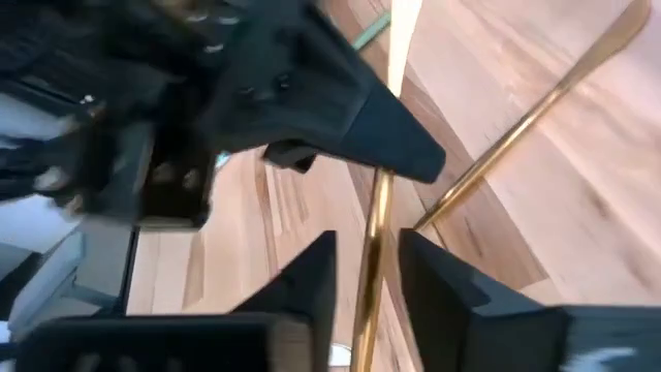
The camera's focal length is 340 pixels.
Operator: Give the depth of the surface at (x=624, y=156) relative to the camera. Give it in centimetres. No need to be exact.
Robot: Around 18 centimetres.
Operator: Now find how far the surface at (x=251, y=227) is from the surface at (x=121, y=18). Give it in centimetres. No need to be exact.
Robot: Around 25 centimetres.
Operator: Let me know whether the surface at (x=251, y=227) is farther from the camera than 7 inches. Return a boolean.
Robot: True
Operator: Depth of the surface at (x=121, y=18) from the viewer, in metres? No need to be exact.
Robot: Around 0.09 metres.
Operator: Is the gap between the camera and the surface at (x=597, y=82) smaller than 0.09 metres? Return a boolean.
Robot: False
